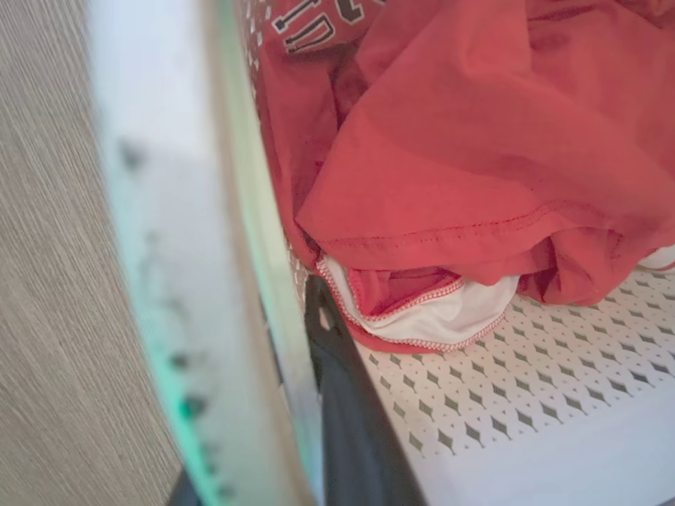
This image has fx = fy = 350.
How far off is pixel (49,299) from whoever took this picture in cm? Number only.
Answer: 22.1
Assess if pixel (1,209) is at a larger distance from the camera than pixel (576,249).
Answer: yep
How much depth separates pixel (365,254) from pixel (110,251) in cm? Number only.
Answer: 8.1
